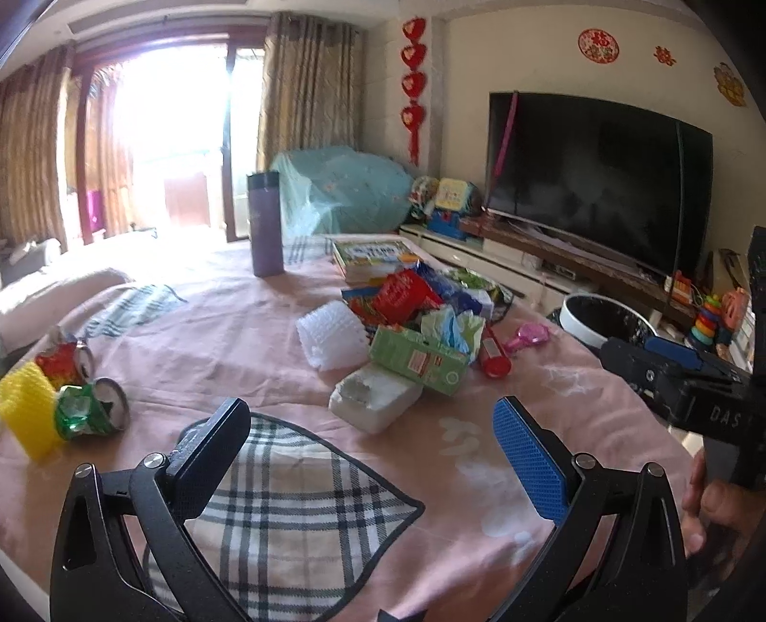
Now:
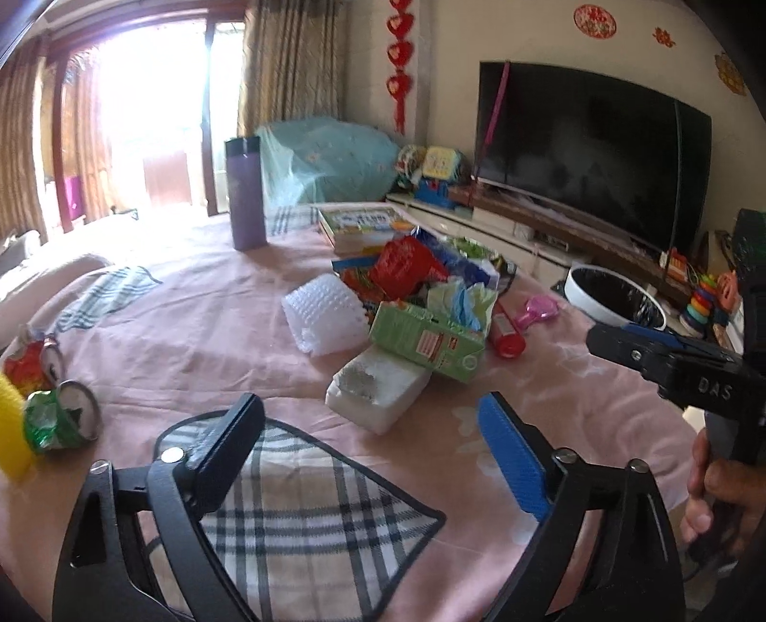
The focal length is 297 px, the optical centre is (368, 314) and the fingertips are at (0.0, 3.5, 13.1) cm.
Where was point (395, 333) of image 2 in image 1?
[390, 352]
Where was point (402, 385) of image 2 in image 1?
[393, 394]
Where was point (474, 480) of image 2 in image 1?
[452, 477]
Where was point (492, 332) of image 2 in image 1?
[481, 355]
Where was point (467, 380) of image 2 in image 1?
[451, 393]
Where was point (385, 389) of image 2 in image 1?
[378, 396]
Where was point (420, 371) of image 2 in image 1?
[410, 384]
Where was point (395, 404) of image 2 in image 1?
[385, 408]
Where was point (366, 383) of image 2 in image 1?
[362, 391]
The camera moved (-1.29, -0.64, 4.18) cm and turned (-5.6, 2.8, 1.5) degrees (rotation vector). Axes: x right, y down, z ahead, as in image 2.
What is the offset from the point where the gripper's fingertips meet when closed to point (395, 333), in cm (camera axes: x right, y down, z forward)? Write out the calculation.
In image 1: (390, 352)
Lens distortion: small
With the camera's turn undone = (390, 352) rotated by (5.6, -2.8, -1.5) degrees = (376, 322)
Shift in x = 376 − 395 = -19 px
Pixels from centre = 376 − 368 = 8 px
Depth = (focal length × move right − pixels from centre × move ahead) ÷ shift = (297 × (-1.29) − 8 × 4.18) ÷ (-19) = (-383.13 − 33.44) ÷ (-19) = -416.57 ÷ (-19) = 21.9 cm
Right of the camera = (x − centre x) × depth ÷ focal length = (395 − 368) × 21.9 ÷ 297 = 2.0 cm
Down from the camera = (y − centre y) × depth ÷ focal length = (333 − 314) × 21.9 ÷ 297 = 1.4 cm
From the fingertips = (right, down, depth) − fingertips = (2.0, 1.4, 21.9) − (0.0, 3.5, 13.1) = (2.0, -2.1, 8.8) cm
If I closed now, would that point be between the fingertips? no
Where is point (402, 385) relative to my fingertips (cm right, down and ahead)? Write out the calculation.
In image 1: (393, 394)
Lens distortion: small
With the camera's turn undone = (393, 394) rotated by (5.6, -2.8, -1.5) degrees = (380, 363)
Shift in x = 380 − 402 = -22 px
Pixels from centre = 380 − 368 = 12 px
Depth = (focal length × move right − pixels from centre × move ahead) ÷ shift = (297 × (-1.29) − 12 × 4.18) ÷ (-22) = (-383.13 − 50.16) ÷ (-22) = -433.29 ÷ (-22) = 19.7 cm
Right of the camera = (x − centre x) × depth ÷ focal length = (402 − 368) × 19.7 ÷ 297 = 2.3 cm
Down from the camera = (y − centre y) × depth ÷ focal length = (385 − 314) × 19.7 ÷ 297 = 4.7 cm
From the fingertips = (right, down, depth) − fingertips = (2.3, 4.7, 19.7) − (0.0, 3.5, 13.1) = (2.3, 1.2, 6.6) cm
If I closed now, would that point be between the fingertips? no
